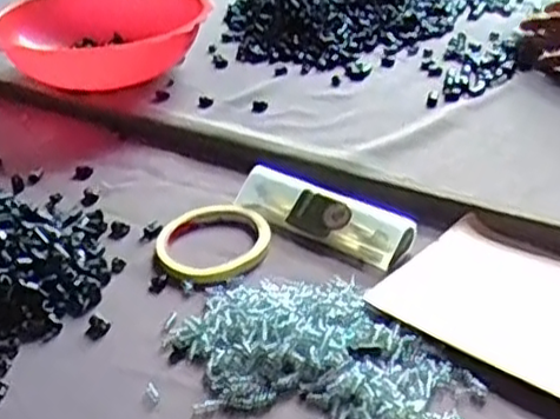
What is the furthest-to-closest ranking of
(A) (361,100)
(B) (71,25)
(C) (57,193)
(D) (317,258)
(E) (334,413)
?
(B) (71,25)
(A) (361,100)
(C) (57,193)
(D) (317,258)
(E) (334,413)

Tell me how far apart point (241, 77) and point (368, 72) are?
0.484 ft

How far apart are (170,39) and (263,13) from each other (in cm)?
22.2

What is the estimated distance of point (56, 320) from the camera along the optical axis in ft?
1.78

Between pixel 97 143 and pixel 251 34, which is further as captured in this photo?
pixel 251 34

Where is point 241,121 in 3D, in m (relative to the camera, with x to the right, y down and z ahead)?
(-0.041, -0.092, 0.800)

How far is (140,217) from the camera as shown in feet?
2.24

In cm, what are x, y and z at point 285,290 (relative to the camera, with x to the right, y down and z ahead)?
(0.4, 5.8, 55.2)

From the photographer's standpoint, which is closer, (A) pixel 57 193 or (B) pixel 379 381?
(B) pixel 379 381

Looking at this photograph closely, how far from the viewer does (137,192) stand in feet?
2.35

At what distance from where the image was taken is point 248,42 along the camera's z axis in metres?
0.98

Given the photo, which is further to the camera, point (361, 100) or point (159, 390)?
point (361, 100)

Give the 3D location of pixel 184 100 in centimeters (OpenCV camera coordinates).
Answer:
(-10.4, -11.9, 83.2)

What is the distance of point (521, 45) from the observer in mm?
904

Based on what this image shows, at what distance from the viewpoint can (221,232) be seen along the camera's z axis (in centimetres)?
65.3

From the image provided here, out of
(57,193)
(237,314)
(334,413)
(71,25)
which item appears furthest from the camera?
(71,25)

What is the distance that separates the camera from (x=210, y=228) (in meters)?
0.66

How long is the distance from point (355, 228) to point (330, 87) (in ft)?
0.88

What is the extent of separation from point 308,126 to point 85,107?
0.837ft

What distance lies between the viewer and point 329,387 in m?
0.48

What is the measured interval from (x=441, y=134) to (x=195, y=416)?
16.81 inches

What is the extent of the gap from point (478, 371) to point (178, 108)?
0.46 m

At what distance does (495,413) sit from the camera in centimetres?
46.4
